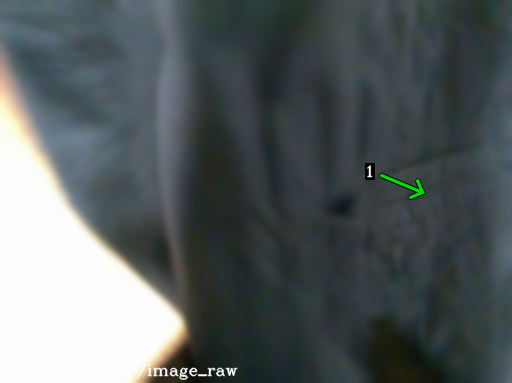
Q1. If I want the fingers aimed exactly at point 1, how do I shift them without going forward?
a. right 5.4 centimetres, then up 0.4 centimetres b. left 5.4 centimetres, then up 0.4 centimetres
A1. a. right 5.4 centimetres, then up 0.4 centimetres

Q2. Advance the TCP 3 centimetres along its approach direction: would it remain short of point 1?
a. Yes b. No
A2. a. Yes

